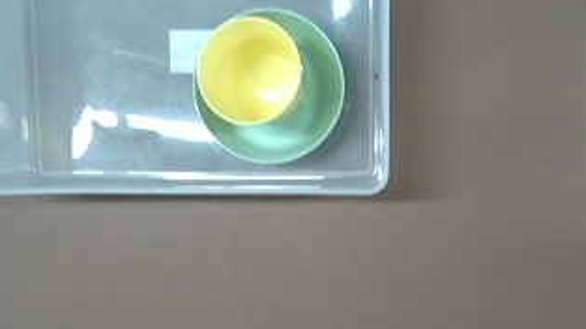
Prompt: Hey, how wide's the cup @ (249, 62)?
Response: 7.6 cm

